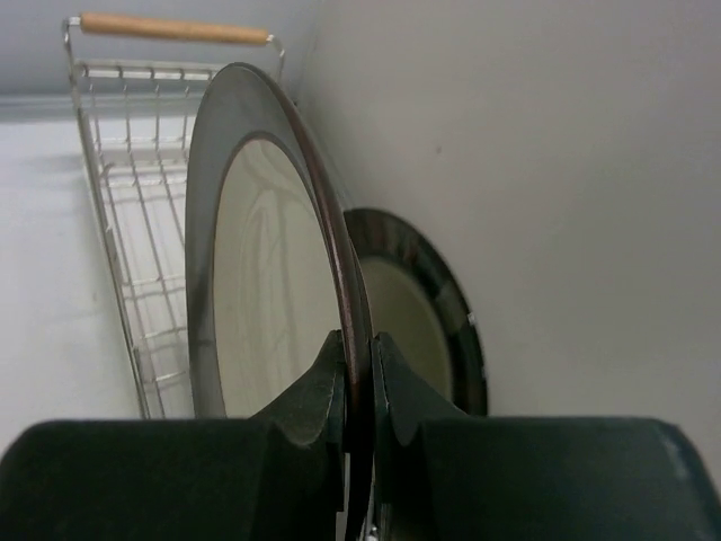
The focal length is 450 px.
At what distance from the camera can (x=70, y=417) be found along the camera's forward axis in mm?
357

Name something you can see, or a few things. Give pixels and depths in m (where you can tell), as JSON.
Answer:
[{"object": "dark-rimmed cream plate", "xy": [265, 282], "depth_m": 0.220}, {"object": "white wire dish rack", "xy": [124, 203]}]

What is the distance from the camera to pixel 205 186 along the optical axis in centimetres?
24.8

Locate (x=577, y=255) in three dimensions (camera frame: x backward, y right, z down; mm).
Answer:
(-377, 178, -18)

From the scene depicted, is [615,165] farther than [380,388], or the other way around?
[615,165]

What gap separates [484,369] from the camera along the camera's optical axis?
0.738 ft

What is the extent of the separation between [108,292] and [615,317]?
0.451m

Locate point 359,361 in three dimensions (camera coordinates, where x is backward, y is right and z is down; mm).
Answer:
(-107, -2, 21)

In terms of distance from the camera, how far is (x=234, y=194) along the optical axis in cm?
22.8

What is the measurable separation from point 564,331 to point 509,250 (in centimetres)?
9.1

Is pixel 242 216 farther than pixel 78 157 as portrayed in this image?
No

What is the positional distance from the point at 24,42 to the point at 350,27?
0.356m

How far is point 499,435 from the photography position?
3.4 cm

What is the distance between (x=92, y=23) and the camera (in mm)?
322

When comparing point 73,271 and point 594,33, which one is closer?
point 594,33

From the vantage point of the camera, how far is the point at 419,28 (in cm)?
45.9

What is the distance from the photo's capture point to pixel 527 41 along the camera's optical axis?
367 mm

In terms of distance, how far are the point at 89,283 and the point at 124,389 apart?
10.8 centimetres
